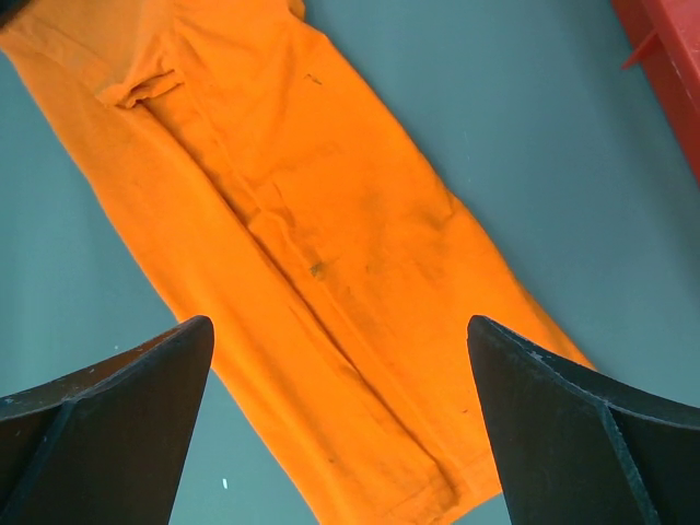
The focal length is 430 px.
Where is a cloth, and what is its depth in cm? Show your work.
Location: (307, 219)
Edges: (172, 311), (412, 142)
Span in pixels = sqrt((412 - 172)^2 + (311 - 142)^2) = 294 px
True span ≈ 22.0 cm
Distance = focal length * true span / span in pixels = 430 * 22.0 / 294 = 32.2 cm
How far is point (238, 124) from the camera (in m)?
0.313
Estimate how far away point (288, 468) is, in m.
0.320
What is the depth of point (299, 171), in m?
0.306
